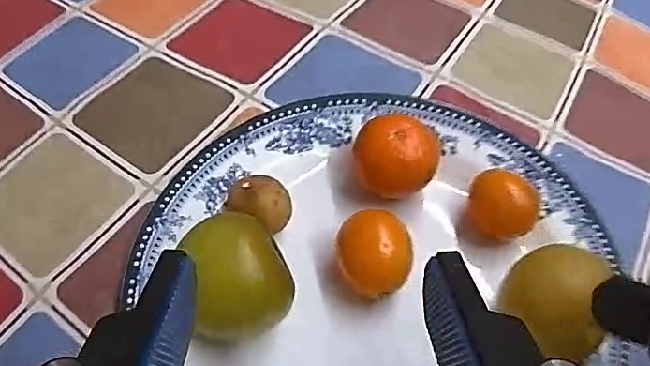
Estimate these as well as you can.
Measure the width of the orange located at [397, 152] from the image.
1.6 inches

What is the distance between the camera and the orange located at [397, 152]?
9.9 inches

